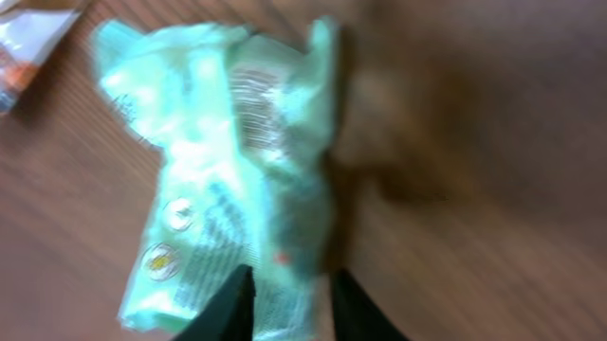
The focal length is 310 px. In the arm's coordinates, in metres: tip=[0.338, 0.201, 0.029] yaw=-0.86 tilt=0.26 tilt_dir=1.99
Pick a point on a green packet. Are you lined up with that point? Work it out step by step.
Green packet: pixel (220, 95)
Where the gripper would land: (321, 226)
Gap right in the picture ≈ -0.027 m
Gap up in the picture ≈ 0.054 m
Picture right, in the arm's axes = (cos(yaw), sin(yaw)) = (cos(-0.86), sin(-0.86)) = (0.652, -0.758)
Picture up, in the arm's axes = (-sin(yaw), cos(yaw)) = (0.758, 0.652)
Move = gap right * picture right + gap up * picture up = -0.027 * (0.652, -0.758) + 0.054 * (0.758, 0.652) = (0.023, 0.056) m
Target = tip + move = (0.338, 0.201) + (0.023, 0.056) = (0.361, 0.257) m
Distance to move = sqrt(0.023^2 + 0.056^2) = 0.061 m
Lined up (within 0.02 m)? 0.061 >= 0.02, so no
